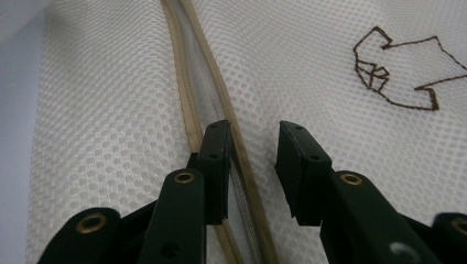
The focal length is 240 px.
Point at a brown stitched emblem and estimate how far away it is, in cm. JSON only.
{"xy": [399, 75], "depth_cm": 13.6}
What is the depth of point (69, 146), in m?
0.093
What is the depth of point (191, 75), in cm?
11.8
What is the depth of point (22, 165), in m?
0.099
